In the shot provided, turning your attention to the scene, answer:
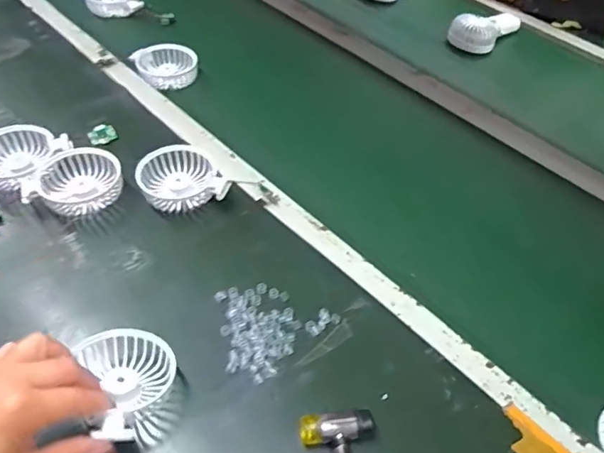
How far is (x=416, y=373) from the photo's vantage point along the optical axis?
1.589 ft

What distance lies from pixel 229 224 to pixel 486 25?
0.683 m

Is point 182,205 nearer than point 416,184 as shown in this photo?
Yes

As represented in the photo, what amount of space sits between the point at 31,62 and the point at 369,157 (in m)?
0.586

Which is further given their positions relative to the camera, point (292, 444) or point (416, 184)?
point (416, 184)

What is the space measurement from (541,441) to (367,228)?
23.85 inches

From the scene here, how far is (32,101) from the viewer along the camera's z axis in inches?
29.15

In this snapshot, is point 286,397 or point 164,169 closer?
point 286,397

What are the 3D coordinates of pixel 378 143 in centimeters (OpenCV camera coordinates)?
(14.8, -15.9, 99.3)

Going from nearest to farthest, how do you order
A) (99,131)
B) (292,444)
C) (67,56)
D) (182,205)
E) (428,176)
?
(292,444), (182,205), (99,131), (67,56), (428,176)

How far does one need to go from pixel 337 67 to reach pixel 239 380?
72.7 centimetres

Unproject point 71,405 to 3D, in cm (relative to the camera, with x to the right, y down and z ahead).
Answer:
(-16.6, 12.9, 37.3)

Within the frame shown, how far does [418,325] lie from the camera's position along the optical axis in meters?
0.527

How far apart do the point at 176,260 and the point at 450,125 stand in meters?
0.541

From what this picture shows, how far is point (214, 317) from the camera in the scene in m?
0.512

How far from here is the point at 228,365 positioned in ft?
1.573

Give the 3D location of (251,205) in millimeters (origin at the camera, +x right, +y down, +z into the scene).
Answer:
(-59, -24, 616)

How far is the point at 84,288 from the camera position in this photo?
1.778ft

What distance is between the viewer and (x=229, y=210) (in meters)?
0.612

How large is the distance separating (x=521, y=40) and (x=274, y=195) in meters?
0.704

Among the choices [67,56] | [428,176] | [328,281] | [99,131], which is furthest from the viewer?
[428,176]

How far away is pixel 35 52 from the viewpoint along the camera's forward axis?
0.824 m

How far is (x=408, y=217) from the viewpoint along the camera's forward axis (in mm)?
957
